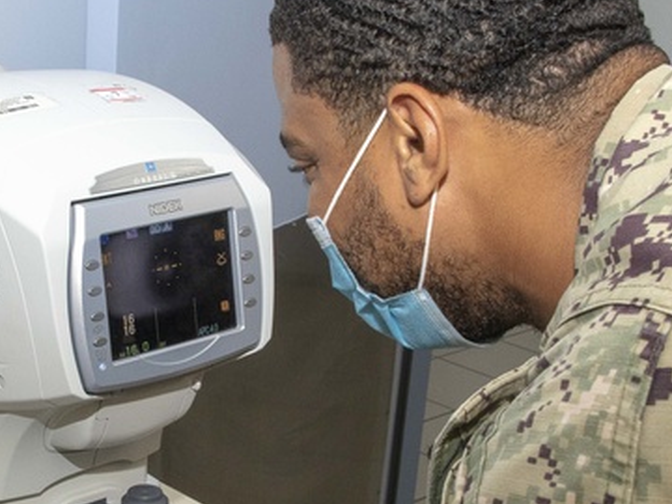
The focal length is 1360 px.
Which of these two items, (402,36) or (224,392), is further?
(224,392)

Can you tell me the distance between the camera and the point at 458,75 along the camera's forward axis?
3.03 feet

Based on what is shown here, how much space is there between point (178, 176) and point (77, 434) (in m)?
0.23

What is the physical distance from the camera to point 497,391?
2.71ft

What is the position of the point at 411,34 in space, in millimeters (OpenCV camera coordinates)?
(49, -144, 930)

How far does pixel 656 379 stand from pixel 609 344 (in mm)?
32

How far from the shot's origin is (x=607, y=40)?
923 mm

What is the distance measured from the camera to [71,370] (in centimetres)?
100

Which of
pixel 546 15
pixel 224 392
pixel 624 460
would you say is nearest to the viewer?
pixel 624 460

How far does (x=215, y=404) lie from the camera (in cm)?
249

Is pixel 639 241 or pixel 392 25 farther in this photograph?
pixel 392 25

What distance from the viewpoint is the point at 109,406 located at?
1087 millimetres

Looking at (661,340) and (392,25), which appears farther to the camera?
(392,25)

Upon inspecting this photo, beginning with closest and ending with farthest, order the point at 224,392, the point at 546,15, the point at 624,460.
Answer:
the point at 624,460 → the point at 546,15 → the point at 224,392

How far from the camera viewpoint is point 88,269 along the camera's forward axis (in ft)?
3.23

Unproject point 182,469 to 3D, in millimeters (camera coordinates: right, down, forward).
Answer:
(-285, 403, 2490)

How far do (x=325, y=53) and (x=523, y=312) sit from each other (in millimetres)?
230

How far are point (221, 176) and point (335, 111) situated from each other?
144 millimetres

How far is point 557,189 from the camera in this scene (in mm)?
907

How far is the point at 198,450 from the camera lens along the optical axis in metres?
2.50

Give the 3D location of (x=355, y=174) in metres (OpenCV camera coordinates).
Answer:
(0.01, -0.06, 1.00)

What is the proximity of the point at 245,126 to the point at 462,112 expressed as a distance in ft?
5.24

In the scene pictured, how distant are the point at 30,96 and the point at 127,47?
1218 millimetres
